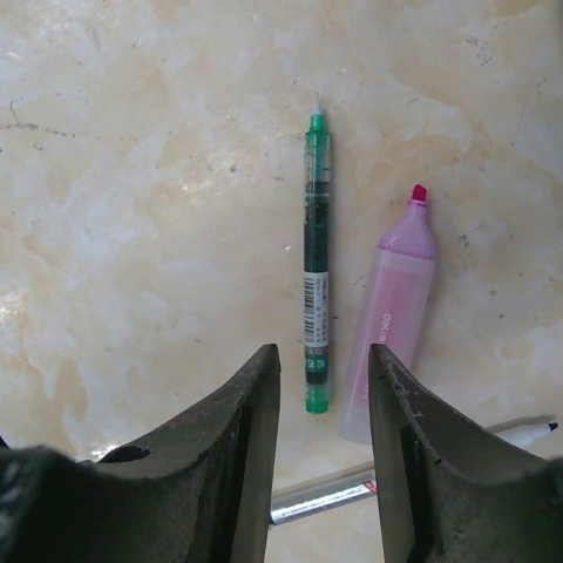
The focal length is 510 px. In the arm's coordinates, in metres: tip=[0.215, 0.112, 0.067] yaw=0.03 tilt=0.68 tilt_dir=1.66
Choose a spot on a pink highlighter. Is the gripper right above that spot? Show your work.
Pink highlighter: at (401, 272)
Going straight down, the gripper lands at: (333, 309)
Error right in the image: about 0.026 m
Error up in the image: about 0.018 m
Image right, in the arm's axes = (cos(yaw), sin(yaw)) = (cos(0.03), sin(0.03)) = (1.000, 0.030)
Image up, in the arm's axes = (-sin(yaw), cos(yaw)) = (-0.030, 1.000)
Move = error right * image right + error up * image up = 0.026 * (1.000, 0.030) + 0.018 * (-0.030, 1.000) = (0.025, 0.019) m
Target = tip + move = (0.215, 0.112) + (0.025, 0.019) = (0.240, 0.131) m
Length of the move = sqrt(0.025^2 + 0.019^2) = 0.031 m
Lined up (within 0.02 m)? 0.031 >= 0.02, so no
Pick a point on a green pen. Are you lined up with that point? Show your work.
Green pen: at (318, 137)
Going straight down, the gripper lands at: (333, 309)
Error right in the image: about -0.005 m
Error up in the image: about 0.066 m
Image right, in the arm's axes = (cos(yaw), sin(yaw)) = (cos(0.03), sin(0.03)) = (1.000, 0.030)
Image up, in the arm's axes = (-sin(yaw), cos(yaw)) = (-0.030, 1.000)
Move = error right * image right + error up * image up = -0.005 * (1.000, 0.030) + 0.066 * (-0.030, 1.000) = (-0.007, 0.066) m
Target = tip + move = (0.215, 0.112) + (-0.007, 0.066) = (0.208, 0.178) m
Length of the move = sqrt((-0.007)^2 + 0.066^2) = 0.066 m
Lined up (within 0.02 m)? 0.066 >= 0.02, so no
